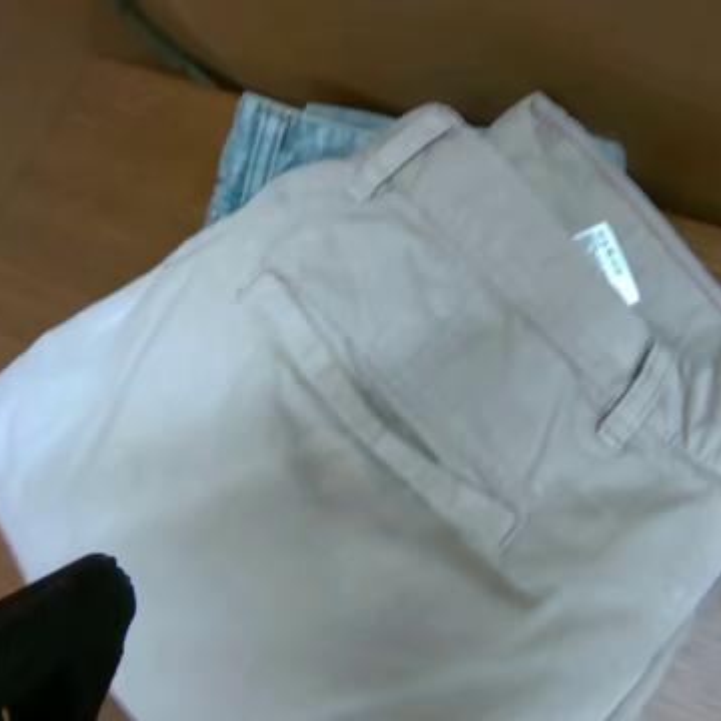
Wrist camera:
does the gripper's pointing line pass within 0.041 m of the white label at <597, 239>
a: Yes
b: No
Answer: b
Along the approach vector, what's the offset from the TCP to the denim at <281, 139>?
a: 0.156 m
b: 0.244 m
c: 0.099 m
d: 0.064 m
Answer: b
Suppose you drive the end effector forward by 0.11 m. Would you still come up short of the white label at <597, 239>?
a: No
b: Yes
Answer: b
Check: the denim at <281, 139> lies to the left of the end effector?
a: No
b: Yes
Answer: b
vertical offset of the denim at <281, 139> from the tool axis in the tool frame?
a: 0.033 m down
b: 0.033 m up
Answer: b
